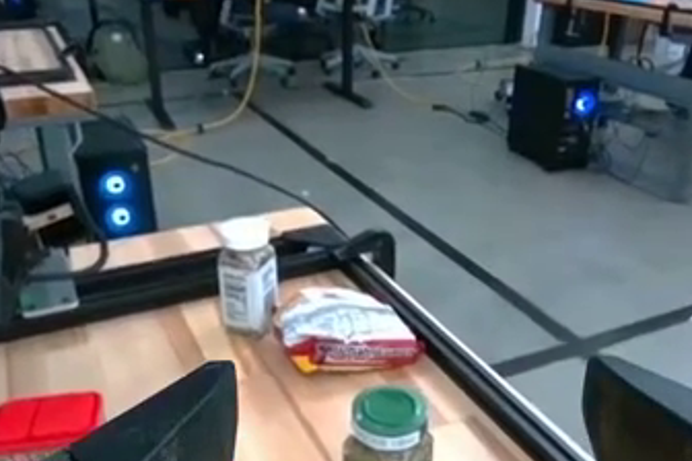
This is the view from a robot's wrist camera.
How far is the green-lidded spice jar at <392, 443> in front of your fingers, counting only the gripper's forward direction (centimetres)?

22.5 cm.

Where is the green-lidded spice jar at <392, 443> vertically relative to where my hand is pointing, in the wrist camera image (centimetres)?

16.1 cm down.

